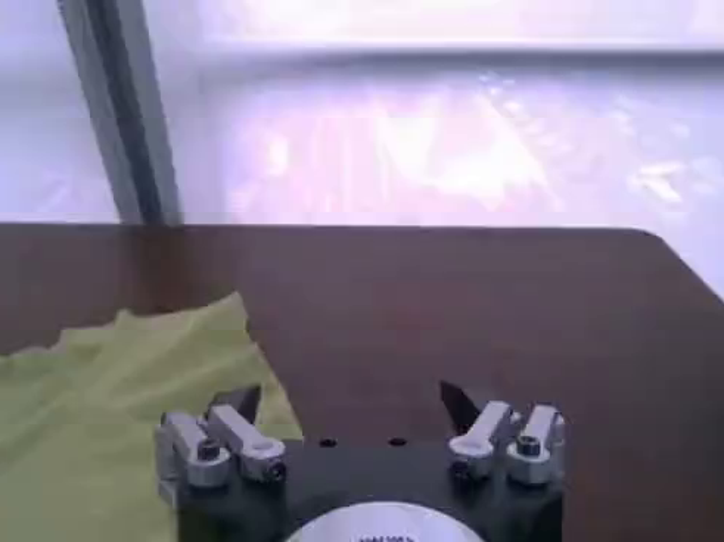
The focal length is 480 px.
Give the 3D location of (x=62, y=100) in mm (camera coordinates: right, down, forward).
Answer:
(-402, -229, 617)

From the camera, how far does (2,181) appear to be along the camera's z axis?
66.2cm

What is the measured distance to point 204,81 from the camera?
62.6 cm

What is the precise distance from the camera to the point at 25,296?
45.5cm

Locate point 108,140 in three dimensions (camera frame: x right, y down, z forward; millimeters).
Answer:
(-357, -183, 652)

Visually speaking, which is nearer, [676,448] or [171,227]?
[676,448]

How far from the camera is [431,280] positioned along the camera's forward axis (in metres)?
0.494

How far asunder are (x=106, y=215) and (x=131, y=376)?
0.438 metres

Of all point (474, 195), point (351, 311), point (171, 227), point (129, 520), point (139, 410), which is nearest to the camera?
point (129, 520)

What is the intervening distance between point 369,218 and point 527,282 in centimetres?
30.8

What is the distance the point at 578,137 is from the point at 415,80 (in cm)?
24.6

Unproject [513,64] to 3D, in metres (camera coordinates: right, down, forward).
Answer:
(0.193, -0.265, 0.630)

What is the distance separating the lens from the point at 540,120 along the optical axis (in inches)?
26.47

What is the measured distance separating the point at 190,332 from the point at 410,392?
0.197 meters

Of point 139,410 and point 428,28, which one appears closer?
point 139,410

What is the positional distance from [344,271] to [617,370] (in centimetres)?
26.0

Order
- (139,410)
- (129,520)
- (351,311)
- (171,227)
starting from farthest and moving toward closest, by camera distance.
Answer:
(171,227) → (351,311) → (139,410) → (129,520)

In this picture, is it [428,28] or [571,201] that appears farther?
[571,201]

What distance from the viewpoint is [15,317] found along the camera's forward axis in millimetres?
427

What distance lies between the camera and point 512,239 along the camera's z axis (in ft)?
1.840

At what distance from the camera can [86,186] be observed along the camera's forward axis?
26.95 inches

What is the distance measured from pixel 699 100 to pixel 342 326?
0.590 m

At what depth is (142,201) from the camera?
0.705 m
